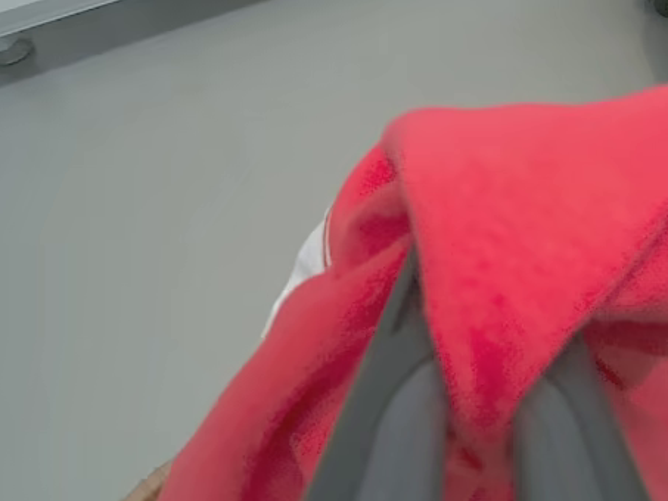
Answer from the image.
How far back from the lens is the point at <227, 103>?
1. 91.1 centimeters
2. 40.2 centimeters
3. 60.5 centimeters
3
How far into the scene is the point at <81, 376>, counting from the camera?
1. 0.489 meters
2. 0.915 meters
1
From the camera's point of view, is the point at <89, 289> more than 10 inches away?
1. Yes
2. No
1
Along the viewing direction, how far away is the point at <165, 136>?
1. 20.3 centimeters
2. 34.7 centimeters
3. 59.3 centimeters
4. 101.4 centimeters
3
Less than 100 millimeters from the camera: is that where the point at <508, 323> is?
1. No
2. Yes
2
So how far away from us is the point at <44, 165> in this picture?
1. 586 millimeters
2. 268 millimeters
1
